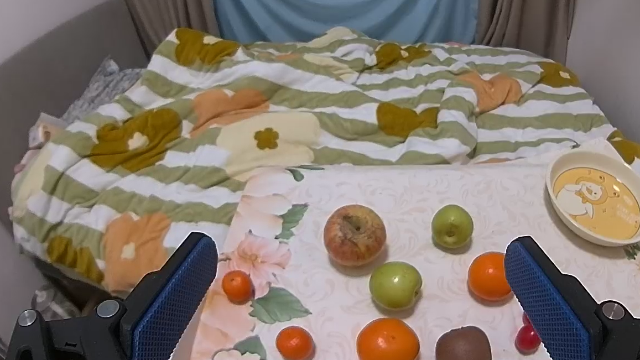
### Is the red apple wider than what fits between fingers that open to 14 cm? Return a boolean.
False

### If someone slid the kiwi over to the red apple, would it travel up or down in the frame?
Up

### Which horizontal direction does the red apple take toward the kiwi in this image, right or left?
Right

